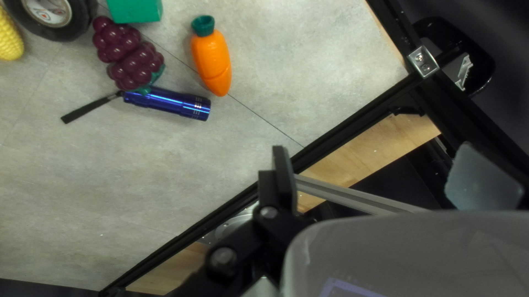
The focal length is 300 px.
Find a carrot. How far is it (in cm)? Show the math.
Pixel: (210, 52)
Edge pixels: (194, 60), (228, 51)
Apparent size = √((228 - 194)² + (60 - 51)²) = 35 px
Real size ≈ 3.2 cm
Distance from the camera = focal length · real size / apparent size = 300 · 3.2 / 35 = 27.4 cm
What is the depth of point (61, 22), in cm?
22.9
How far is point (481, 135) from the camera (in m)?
0.281
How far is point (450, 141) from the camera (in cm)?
29.8
